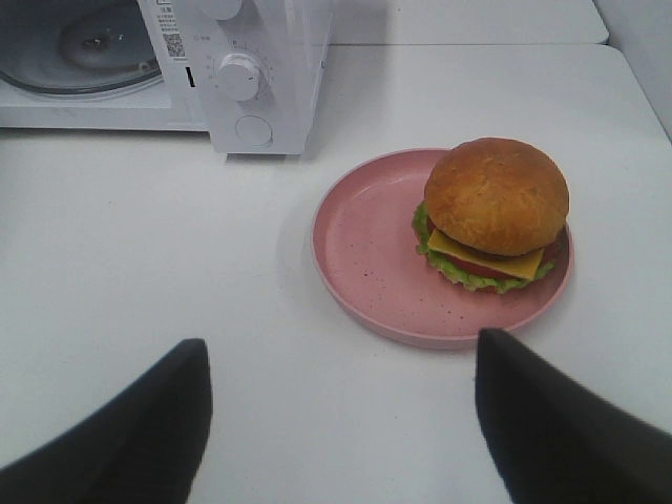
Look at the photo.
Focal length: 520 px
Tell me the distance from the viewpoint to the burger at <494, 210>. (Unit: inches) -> 14.5
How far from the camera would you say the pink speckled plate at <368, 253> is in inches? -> 17.9
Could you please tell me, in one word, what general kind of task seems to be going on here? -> Food-handling
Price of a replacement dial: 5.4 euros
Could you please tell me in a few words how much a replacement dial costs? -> 5.4 euros
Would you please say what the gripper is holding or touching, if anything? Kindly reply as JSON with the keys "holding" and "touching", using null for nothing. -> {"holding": null, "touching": null}
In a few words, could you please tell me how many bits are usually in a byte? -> Eight bits
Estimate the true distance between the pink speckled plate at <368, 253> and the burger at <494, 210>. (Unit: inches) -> 4.9
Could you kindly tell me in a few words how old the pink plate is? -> Can't tell from the photo
